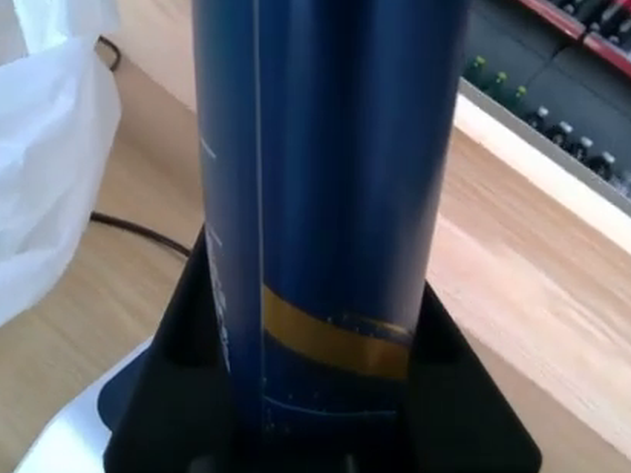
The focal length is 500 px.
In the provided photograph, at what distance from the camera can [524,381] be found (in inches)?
19.01

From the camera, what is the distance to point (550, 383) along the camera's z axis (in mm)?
485

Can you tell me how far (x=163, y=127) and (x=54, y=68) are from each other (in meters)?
0.299

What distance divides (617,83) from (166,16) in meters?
1.677

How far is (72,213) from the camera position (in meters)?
0.207

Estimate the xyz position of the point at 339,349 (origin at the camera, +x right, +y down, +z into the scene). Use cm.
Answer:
(0.3, 1.4, 6.5)

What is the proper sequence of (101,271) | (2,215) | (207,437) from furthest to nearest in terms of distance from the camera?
(101,271)
(2,215)
(207,437)

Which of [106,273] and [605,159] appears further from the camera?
[605,159]

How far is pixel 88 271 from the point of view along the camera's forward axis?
0.280m

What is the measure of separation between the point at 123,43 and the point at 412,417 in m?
0.541

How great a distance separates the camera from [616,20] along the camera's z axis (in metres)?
1.553

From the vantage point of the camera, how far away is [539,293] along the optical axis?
45.7 centimetres

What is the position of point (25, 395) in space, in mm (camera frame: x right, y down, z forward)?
(-128, 70, 209)

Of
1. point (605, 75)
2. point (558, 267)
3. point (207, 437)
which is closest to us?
point (207, 437)

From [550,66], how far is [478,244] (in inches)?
65.48

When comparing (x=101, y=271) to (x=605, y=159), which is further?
(x=605, y=159)

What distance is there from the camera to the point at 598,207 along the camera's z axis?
1.142 ft

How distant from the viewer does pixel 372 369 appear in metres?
0.068

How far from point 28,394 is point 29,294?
0.051m

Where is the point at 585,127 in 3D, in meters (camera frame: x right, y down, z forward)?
(0.947, -0.386, 1.896)

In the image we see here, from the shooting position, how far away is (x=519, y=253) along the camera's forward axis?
0.450m

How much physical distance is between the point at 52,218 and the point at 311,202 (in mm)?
176
